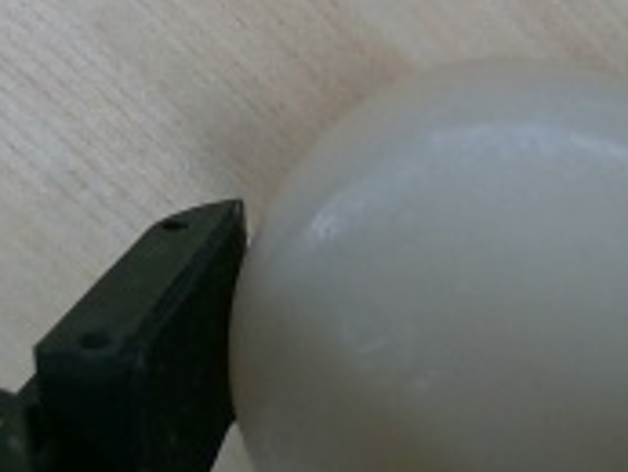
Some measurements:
Q: Where along the depth axis is point (582, 252), counting from the camera? [cm]
A: 7.3 centimetres
Q: Measure point (473, 241) to point (618, 208), straight line. [cm]
A: 1.4 centimetres
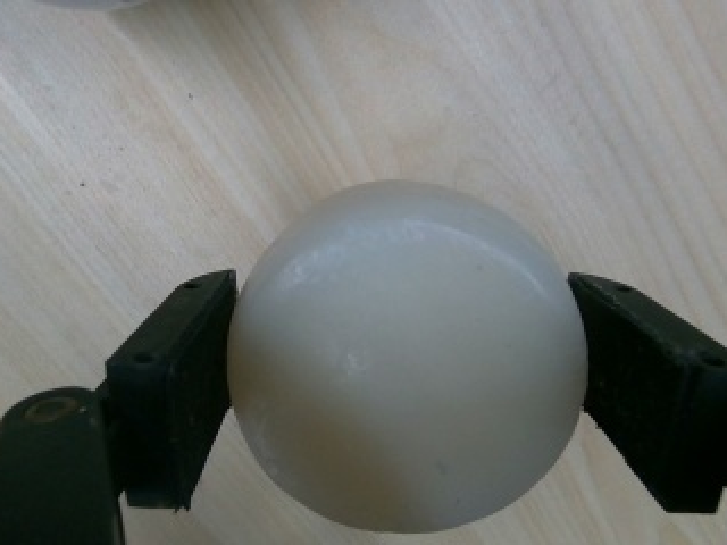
Q: Where along the depth axis is point (407, 516), counting from the camera? [cm]
A: 8.3 centimetres
Q: Measure point (296, 55) to point (407, 516), straight line. [cm]
A: 12.7 centimetres
